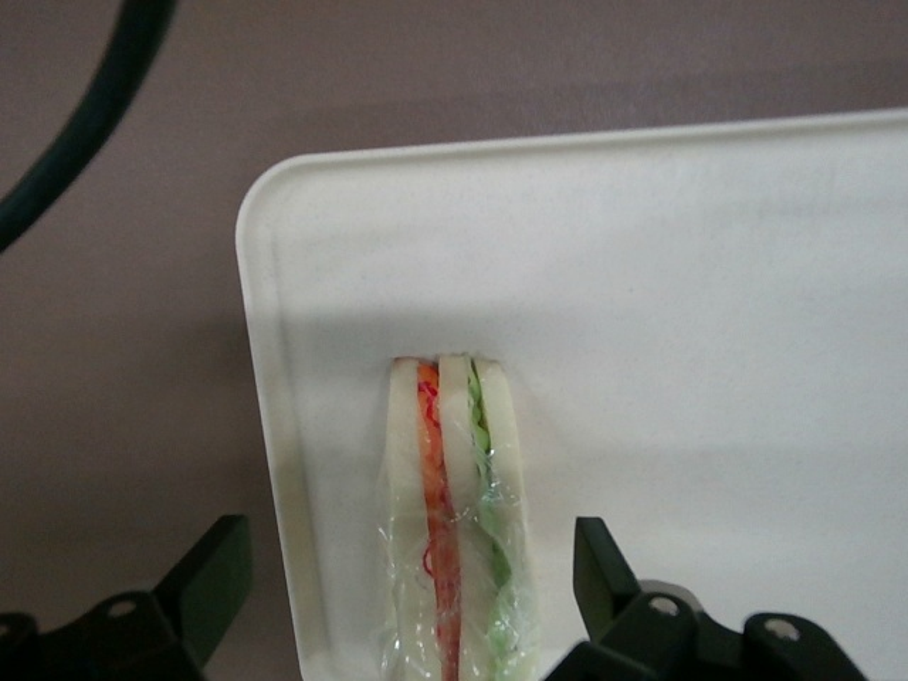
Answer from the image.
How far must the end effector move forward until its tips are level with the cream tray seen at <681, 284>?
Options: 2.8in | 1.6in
2.8in
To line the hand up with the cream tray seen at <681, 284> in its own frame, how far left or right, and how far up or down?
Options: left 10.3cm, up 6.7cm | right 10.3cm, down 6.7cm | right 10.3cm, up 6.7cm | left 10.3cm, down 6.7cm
right 10.3cm, up 6.7cm
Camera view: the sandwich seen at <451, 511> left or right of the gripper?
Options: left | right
right
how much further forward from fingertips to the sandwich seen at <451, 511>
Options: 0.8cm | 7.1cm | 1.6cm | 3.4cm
3.4cm
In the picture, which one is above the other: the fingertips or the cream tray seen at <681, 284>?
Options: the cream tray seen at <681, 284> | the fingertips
the cream tray seen at <681, 284>
